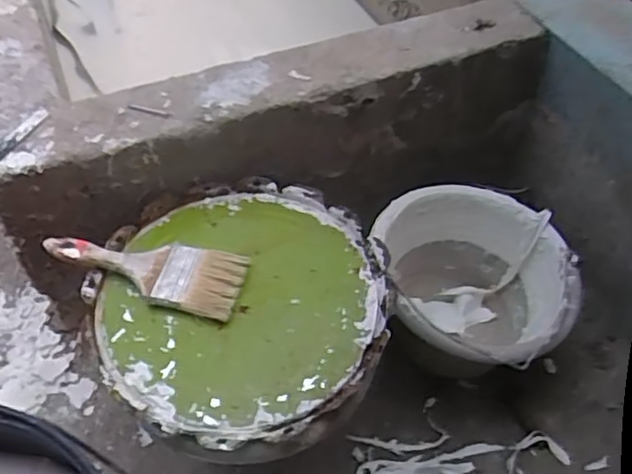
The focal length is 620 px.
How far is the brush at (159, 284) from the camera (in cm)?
64.4
